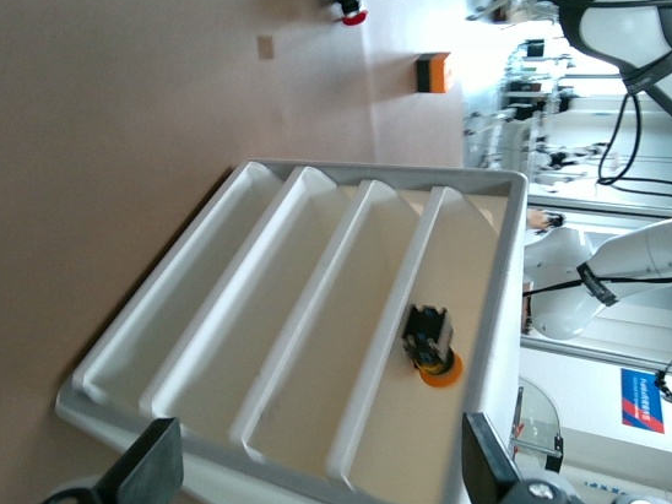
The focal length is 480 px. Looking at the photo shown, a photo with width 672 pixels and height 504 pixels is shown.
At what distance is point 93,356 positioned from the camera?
0.354 meters

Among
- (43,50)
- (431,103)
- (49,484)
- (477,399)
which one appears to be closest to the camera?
(477,399)

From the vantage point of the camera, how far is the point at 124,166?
0.377m

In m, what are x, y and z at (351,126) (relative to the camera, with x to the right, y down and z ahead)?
(0.025, -0.199, 0.752)

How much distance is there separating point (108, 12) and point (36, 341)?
240mm

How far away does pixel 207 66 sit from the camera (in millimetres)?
446

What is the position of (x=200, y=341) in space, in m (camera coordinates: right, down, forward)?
(-0.100, 0.066, 0.355)

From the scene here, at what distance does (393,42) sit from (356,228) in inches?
23.44

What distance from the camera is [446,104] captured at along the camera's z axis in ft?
4.268

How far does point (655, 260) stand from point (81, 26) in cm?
86.0

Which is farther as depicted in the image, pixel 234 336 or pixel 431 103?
pixel 431 103

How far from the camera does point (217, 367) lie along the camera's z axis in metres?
0.356

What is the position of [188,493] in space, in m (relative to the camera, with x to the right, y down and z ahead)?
(-0.152, 0.250, 0.497)

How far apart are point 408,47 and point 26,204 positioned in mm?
832

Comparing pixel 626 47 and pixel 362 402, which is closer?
pixel 362 402

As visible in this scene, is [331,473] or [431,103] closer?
[331,473]

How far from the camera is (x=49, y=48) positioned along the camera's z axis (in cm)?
31.5

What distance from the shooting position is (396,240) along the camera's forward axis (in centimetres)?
46.8

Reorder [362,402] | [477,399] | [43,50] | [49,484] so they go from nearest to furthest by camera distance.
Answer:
1. [477,399]
2. [362,402]
3. [43,50]
4. [49,484]

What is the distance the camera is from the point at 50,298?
337 mm

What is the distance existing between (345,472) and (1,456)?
230 mm

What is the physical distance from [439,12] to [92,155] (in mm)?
1021

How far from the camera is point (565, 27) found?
19.50 inches
